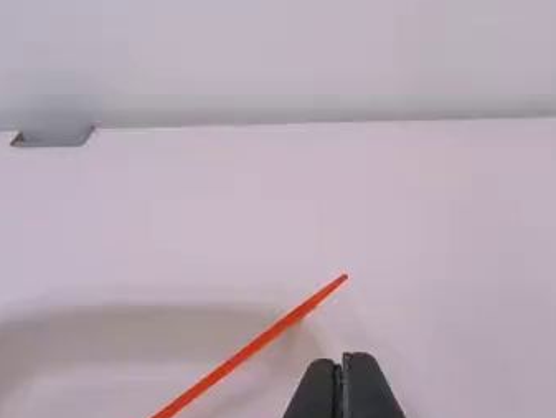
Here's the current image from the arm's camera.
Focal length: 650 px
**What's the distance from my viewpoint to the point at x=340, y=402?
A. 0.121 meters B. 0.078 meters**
B.

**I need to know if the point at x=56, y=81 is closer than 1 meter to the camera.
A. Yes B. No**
A.

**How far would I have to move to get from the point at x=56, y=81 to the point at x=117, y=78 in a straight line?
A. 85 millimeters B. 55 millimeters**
B.

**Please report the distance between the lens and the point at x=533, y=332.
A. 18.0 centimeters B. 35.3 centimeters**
B.

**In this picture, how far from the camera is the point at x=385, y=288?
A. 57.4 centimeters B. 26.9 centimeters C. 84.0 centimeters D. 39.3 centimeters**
D.

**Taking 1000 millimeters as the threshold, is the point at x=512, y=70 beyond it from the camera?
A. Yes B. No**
B.

